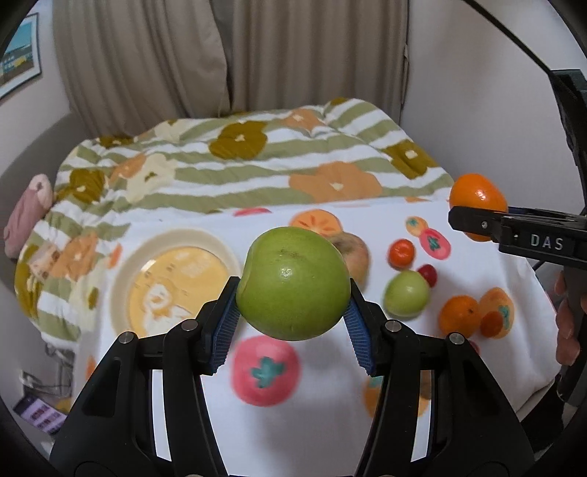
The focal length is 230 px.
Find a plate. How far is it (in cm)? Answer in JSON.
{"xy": [180, 270], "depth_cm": 28.4}
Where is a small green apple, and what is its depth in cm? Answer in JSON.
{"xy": [406, 295], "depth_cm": 21.3}
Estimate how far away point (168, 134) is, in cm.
101.3
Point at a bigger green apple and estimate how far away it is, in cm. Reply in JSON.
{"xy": [294, 287], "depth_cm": 8.1}
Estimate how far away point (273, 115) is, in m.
1.100
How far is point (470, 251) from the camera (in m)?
0.291
